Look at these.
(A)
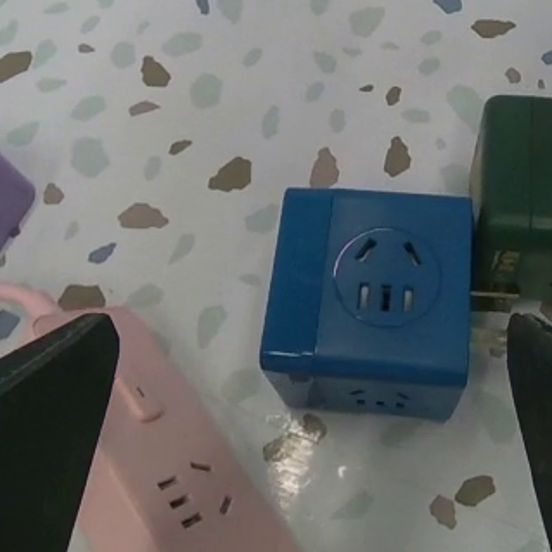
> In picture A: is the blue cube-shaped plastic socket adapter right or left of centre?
Right.
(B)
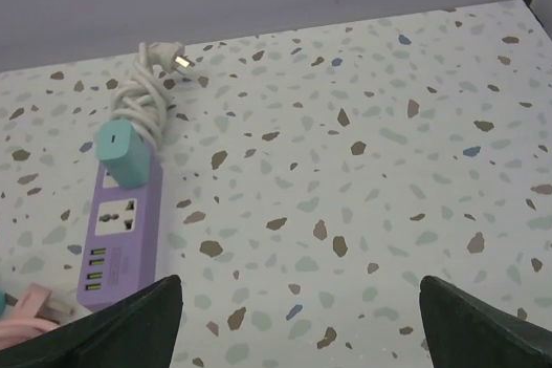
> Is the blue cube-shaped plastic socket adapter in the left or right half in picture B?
Left.
